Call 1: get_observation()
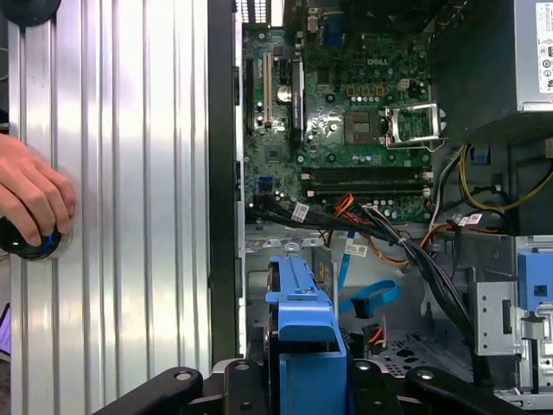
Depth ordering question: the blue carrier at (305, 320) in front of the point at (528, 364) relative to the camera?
yes
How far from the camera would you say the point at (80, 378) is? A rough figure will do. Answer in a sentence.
I'd say 0.43 m.
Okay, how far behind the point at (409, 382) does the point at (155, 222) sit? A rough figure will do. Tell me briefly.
Approximately 0.33 m.
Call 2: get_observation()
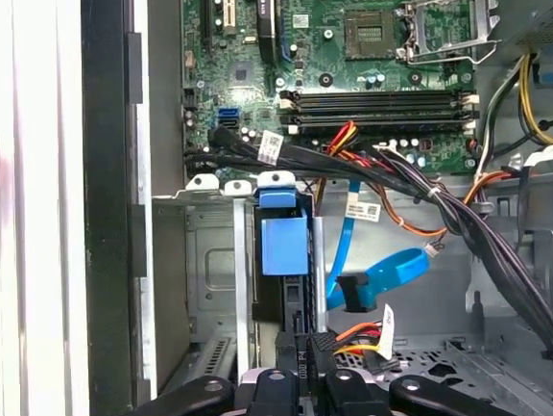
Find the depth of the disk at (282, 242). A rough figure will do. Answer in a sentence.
I'd say 0.18 m.
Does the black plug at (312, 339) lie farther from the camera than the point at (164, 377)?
no
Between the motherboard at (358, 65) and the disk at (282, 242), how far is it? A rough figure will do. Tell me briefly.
Somewhere around 0.21 m.
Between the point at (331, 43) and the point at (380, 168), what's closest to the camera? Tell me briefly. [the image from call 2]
the point at (380, 168)
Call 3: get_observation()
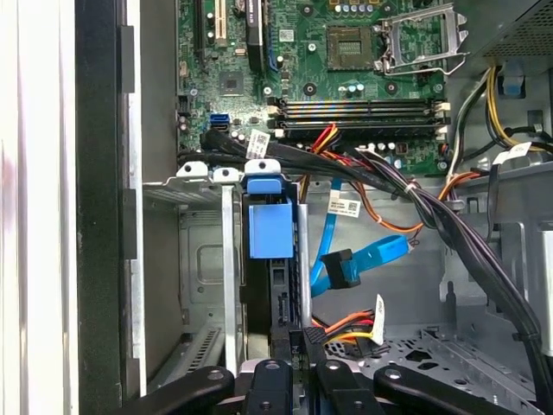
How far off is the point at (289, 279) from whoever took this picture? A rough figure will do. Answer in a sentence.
It's 0.17 m away.
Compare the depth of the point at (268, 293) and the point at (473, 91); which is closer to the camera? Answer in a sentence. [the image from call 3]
Pretty sure it's the point at (268, 293).
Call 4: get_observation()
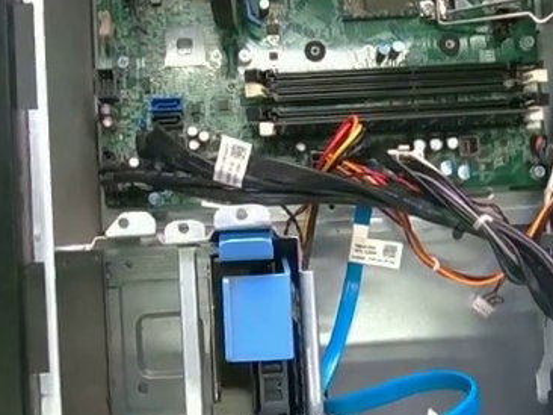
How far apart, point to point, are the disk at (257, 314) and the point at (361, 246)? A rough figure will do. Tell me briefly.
approx 0.11 m
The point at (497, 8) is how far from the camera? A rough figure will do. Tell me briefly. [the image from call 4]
Roughly 0.33 m.
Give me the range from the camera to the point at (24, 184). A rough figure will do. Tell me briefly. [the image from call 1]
Close to 0.37 m.
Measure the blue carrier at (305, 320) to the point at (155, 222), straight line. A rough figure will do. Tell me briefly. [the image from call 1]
~0.36 m
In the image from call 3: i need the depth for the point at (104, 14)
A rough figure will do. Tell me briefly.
0.15 m from the camera.
